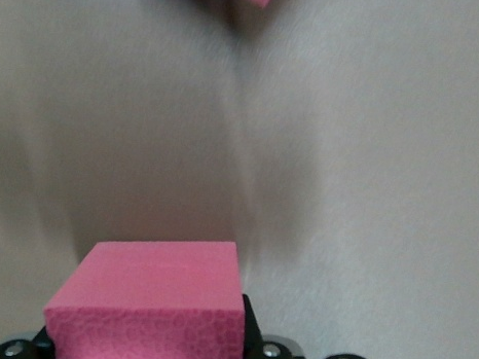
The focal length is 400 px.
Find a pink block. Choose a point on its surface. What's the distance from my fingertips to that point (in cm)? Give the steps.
Where the fingertips would meet: at (159, 326), depth ≈ 16.4 cm
Pink block: at (145, 322), depth ≈ 11.1 cm
Ahead = object depth − fingertip depth = 11.1 − 16.4 = -5.3 cm
Right of the fingertips ≈ 0.0 cm
Down from the fingertips ≈ -2.1 cm
Total distance = √(ahead² + right² + down²) = √((-5.3)² + 0.0² + (-2.1)²) = 5.7 cm
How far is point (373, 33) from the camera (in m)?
0.151
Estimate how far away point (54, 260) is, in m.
0.181
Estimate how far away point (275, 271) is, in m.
0.169
